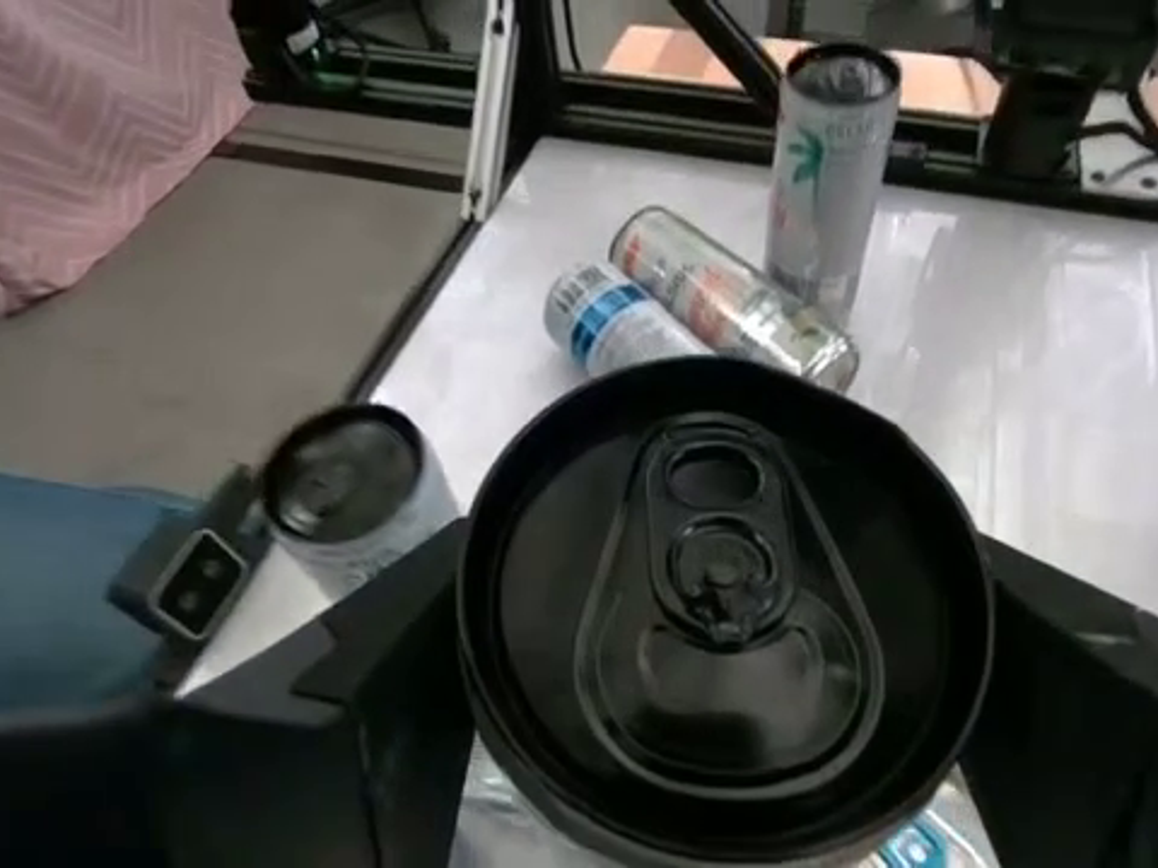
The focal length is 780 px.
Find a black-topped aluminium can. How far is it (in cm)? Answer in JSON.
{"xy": [355, 493], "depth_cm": 24.6}
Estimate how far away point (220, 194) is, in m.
1.968
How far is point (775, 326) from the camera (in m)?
0.411
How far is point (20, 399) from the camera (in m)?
1.578
